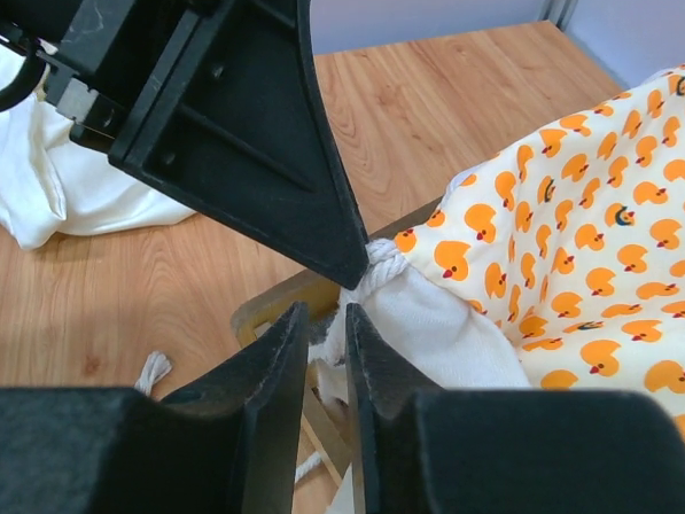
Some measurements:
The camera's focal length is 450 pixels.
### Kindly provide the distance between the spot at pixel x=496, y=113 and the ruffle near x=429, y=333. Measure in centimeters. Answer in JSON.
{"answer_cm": 40.1}

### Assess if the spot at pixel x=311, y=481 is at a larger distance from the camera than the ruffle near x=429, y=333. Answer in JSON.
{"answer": true}

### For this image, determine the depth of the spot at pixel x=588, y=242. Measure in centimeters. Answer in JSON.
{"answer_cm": 23.7}

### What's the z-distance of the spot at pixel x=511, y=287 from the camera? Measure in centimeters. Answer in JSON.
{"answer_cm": 19.6}

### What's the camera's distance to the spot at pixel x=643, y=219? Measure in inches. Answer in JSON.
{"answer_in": 9.3}

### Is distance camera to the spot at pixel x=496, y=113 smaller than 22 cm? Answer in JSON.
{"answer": false}

